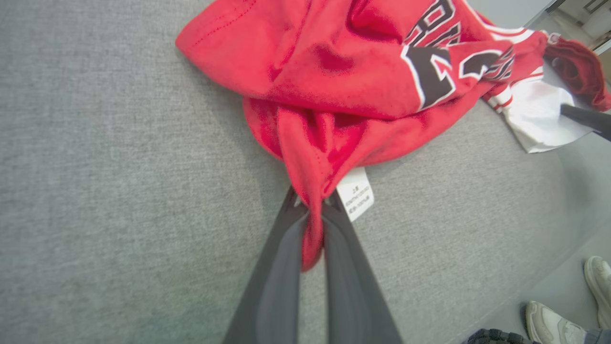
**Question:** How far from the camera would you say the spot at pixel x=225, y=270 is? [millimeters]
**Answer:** 98 millimeters

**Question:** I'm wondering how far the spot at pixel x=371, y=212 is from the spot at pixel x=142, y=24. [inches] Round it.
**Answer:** 7 inches

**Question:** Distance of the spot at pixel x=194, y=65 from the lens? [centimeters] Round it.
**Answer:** 13 centimeters

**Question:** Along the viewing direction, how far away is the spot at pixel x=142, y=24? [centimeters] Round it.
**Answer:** 13 centimeters

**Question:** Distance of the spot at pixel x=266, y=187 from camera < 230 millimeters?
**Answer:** yes

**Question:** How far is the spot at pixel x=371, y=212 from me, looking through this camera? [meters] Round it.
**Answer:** 0.13 meters

